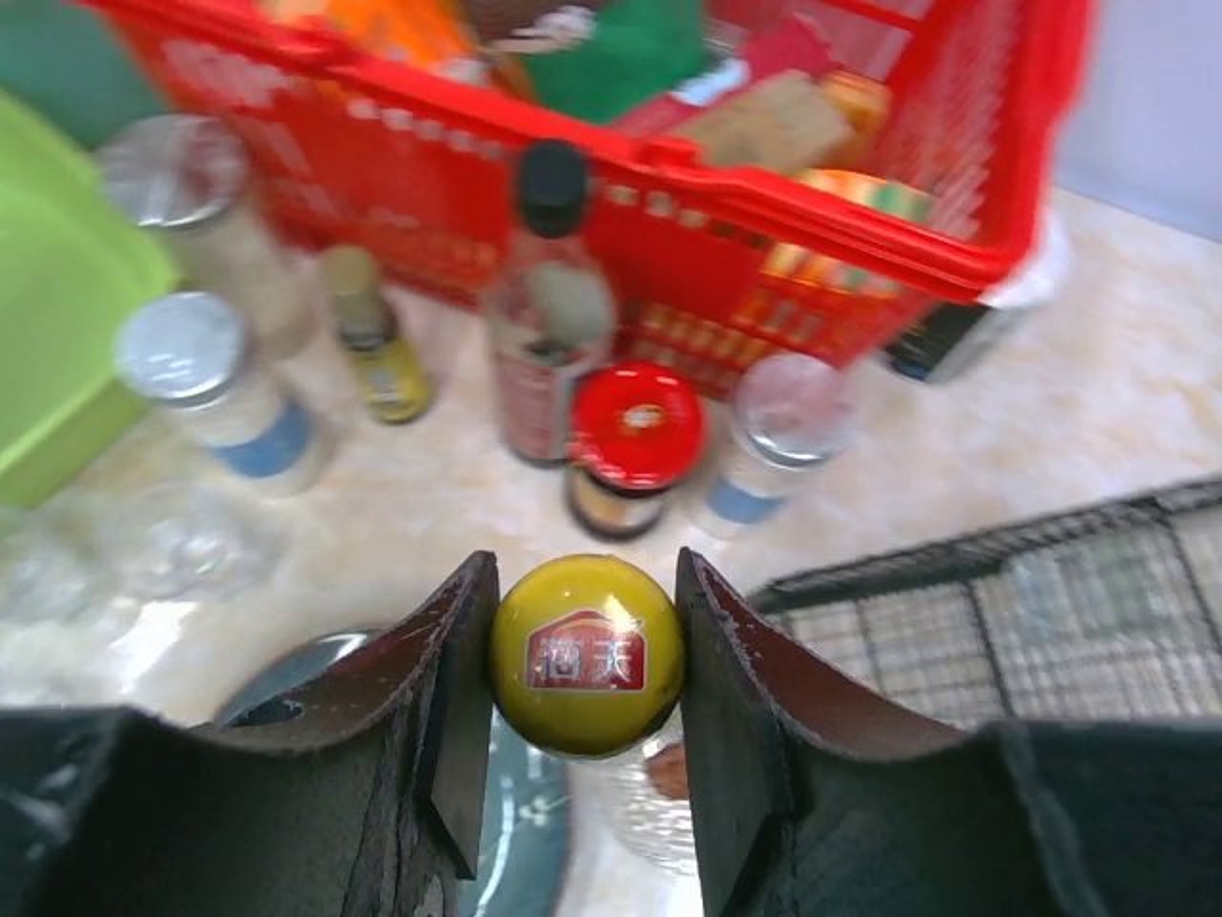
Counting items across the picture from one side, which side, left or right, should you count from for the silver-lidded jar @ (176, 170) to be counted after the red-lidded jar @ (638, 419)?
right

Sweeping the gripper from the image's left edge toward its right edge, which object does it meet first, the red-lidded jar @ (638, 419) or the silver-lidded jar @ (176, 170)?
the silver-lidded jar

